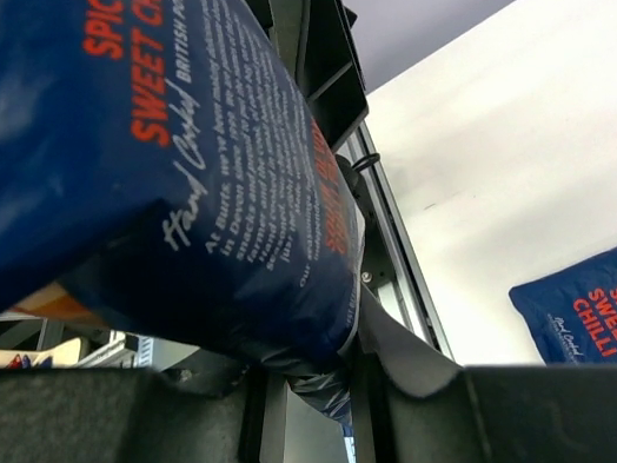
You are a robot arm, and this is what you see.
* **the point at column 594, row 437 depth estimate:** 3.0 centimeters
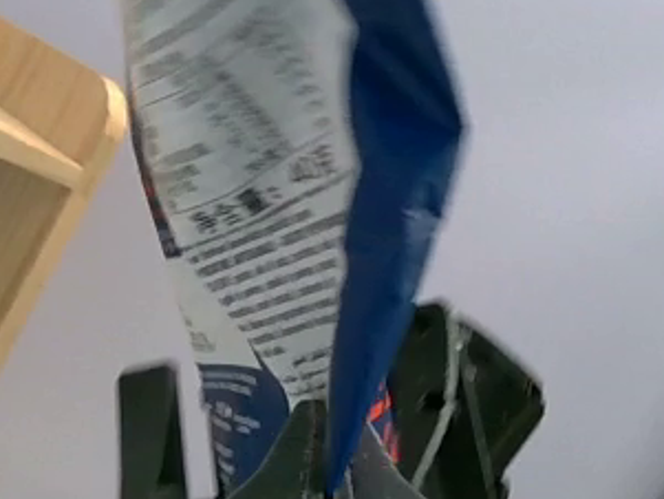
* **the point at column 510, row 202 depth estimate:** 76.6 centimeters
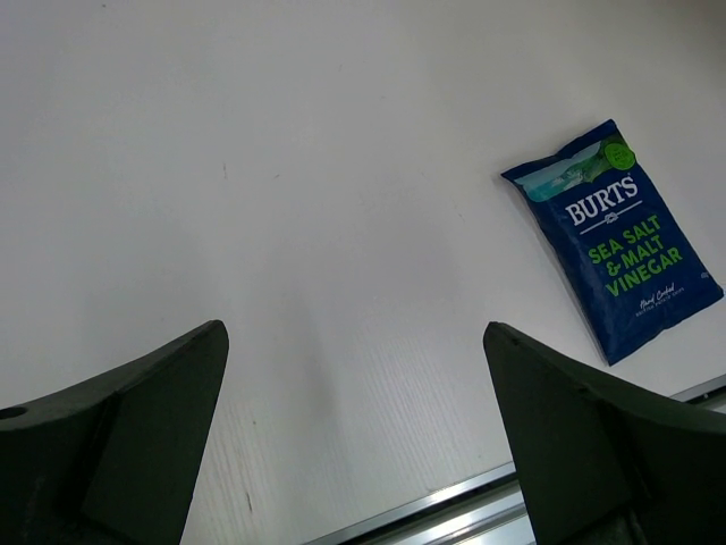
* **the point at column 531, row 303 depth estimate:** 39.6 centimeters
